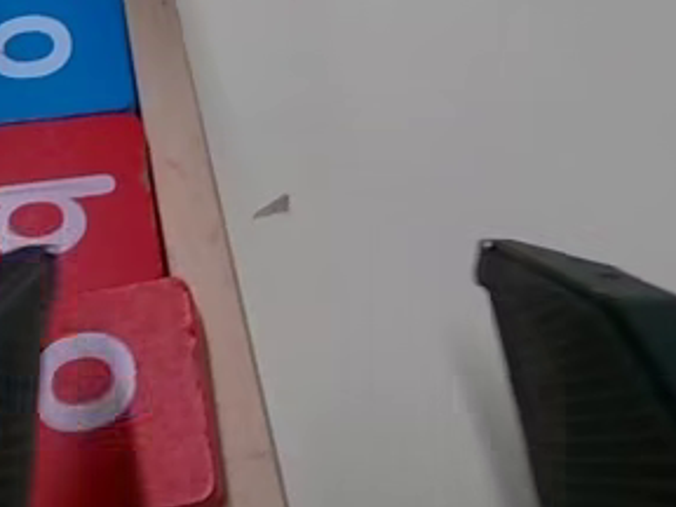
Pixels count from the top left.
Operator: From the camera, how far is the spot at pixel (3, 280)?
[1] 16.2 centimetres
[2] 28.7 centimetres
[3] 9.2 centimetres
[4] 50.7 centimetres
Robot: 3
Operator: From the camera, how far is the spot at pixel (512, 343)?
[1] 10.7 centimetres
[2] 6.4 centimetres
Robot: 1
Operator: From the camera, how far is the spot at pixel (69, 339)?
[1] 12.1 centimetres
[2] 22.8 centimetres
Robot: 1
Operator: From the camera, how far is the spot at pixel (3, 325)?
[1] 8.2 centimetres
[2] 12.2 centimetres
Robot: 1
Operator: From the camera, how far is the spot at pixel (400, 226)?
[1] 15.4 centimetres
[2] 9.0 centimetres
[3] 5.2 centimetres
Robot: 1
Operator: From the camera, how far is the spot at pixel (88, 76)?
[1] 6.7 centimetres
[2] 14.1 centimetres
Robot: 2
